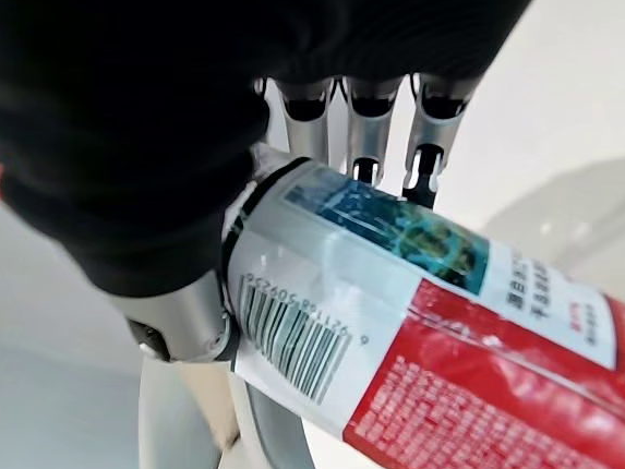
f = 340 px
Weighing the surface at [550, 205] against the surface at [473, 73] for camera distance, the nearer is the surface at [473, 73].
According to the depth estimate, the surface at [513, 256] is 9.7 cm from the camera.
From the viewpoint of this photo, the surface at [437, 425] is 8.2 cm away.
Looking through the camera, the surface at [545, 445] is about 7.9 cm away.
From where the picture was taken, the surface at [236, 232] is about 9.4 cm away.
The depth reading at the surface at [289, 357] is 9.0 cm.
